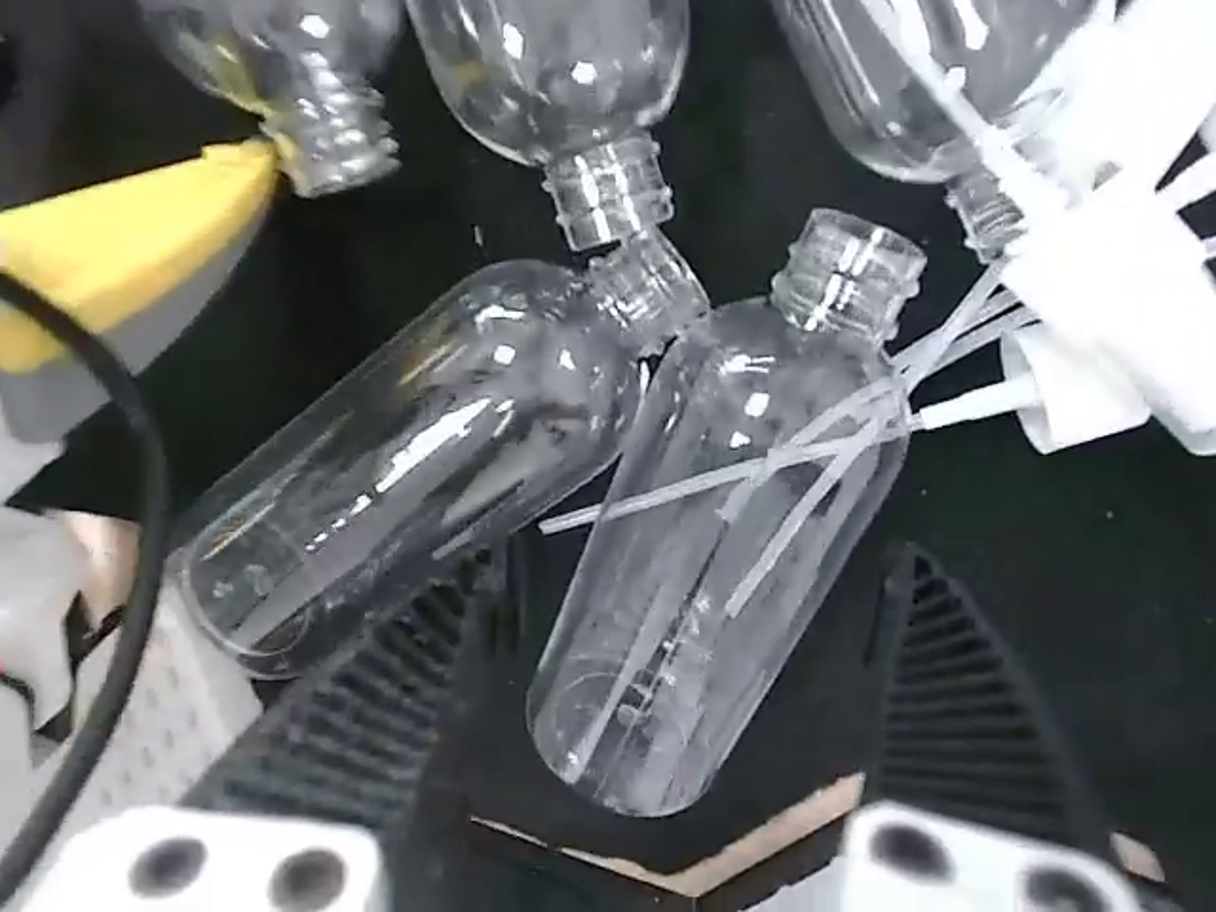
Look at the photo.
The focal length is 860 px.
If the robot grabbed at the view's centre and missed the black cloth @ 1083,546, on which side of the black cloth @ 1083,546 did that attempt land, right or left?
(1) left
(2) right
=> 1
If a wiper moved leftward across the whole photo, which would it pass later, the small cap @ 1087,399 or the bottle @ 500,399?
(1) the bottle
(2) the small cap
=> 1
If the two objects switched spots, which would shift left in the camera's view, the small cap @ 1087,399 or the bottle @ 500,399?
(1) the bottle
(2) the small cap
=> 2
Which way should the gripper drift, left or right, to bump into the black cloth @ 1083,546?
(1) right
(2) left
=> 1
